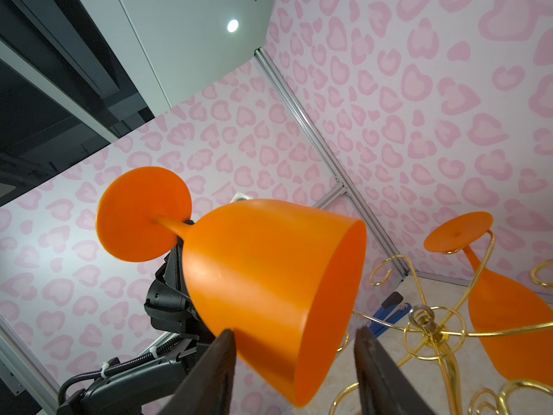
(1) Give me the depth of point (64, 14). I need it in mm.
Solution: Around 1950 millimeters.
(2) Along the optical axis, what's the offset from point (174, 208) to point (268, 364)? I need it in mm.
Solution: Something like -115 millimeters.
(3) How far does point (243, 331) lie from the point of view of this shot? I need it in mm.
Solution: Estimated at 98 millimeters.
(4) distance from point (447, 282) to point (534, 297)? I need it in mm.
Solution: About 506 millimeters.
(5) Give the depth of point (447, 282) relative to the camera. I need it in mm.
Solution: Looks like 672 millimeters.
